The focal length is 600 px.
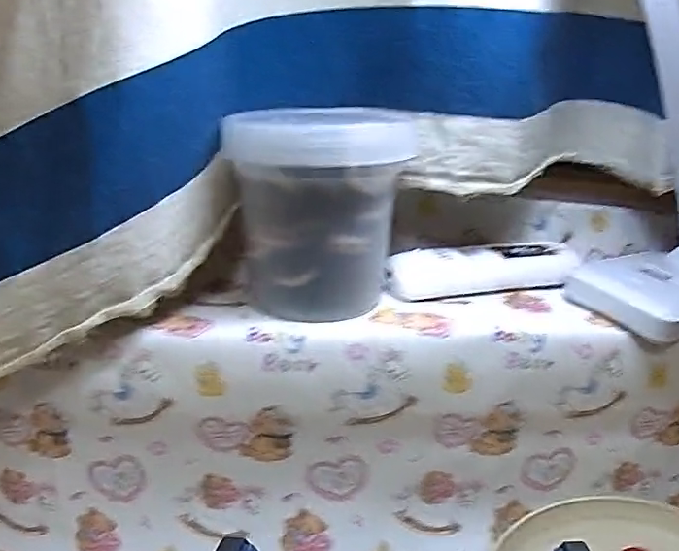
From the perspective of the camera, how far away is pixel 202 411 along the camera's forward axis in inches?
12.12

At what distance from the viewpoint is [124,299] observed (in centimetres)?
28.1

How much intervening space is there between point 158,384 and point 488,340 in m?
0.177

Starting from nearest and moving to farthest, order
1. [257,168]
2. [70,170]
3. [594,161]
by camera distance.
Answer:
[70,170] → [257,168] → [594,161]

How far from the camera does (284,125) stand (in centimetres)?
27.6

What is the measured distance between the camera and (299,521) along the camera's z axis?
0.331 meters

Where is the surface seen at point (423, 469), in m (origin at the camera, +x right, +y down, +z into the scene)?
(0.048, 0.113, 0.332)

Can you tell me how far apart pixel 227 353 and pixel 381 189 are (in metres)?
0.115

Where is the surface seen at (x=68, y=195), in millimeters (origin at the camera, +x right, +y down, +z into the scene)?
(-122, -41, 250)

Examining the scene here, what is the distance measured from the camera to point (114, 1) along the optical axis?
23.1 cm

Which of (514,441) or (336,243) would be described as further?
(514,441)

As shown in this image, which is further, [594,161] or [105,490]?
[594,161]

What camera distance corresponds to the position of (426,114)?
13.00 inches

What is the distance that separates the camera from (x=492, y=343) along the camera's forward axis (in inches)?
12.32

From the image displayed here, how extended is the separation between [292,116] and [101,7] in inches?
4.41

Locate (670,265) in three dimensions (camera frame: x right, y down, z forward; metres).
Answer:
(0.227, -0.015, 0.368)

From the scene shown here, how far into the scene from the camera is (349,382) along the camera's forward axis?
309 millimetres

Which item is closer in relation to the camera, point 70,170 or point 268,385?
point 70,170

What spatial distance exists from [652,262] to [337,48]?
25.1cm

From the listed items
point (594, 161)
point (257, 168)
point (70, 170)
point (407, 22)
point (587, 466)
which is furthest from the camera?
point (594, 161)

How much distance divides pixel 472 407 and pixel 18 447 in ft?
0.880

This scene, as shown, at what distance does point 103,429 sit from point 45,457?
4.7 centimetres

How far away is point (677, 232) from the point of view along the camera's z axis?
42.1 centimetres
